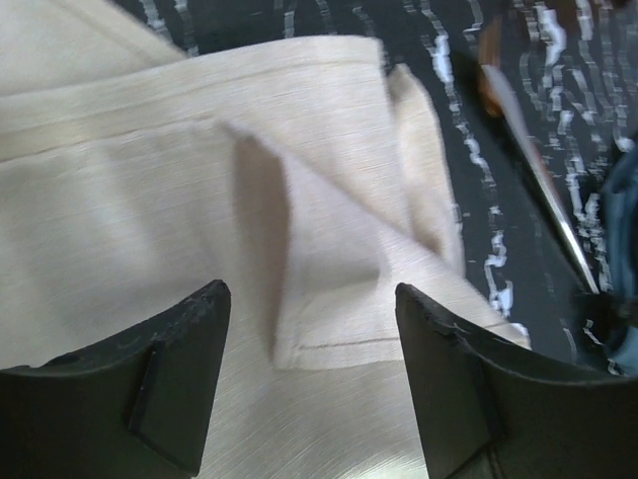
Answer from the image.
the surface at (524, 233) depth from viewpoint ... 27.2 cm
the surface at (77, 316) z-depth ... 13.5 cm
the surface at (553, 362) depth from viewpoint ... 7.9 cm
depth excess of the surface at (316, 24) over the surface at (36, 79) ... 5.6 cm
